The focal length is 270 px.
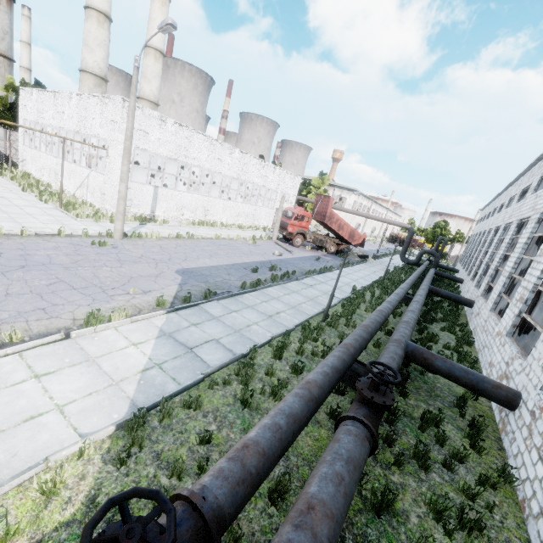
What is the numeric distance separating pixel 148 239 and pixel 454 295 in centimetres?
2093

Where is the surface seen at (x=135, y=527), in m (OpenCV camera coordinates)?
(-1.02, 1.92, 2.04)

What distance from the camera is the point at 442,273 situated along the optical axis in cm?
3053

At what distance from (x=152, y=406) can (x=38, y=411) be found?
183cm

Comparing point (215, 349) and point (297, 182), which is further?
point (297, 182)

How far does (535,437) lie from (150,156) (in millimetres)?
24380

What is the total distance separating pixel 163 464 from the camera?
4410 mm

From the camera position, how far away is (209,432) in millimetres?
5188

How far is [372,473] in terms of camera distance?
525 cm

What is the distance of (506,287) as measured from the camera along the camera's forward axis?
44.5ft

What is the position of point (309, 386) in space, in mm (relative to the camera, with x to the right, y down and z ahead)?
(723, 2202, 5199)

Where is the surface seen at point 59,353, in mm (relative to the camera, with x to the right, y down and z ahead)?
(-4751, 1838, 6094)

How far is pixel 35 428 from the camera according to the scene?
439 cm

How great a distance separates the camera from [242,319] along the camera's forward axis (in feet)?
32.6

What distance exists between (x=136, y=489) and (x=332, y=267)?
2021 cm

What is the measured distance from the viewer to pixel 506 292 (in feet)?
44.5

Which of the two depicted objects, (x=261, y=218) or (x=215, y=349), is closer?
(x=215, y=349)

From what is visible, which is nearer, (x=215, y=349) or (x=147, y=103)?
(x=215, y=349)

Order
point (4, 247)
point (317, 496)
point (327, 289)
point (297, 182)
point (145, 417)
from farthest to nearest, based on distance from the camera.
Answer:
1. point (297, 182)
2. point (327, 289)
3. point (4, 247)
4. point (145, 417)
5. point (317, 496)

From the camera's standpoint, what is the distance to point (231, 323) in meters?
9.42

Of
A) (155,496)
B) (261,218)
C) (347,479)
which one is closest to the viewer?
(155,496)

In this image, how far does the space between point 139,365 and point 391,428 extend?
623 cm

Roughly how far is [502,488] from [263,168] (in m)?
31.7
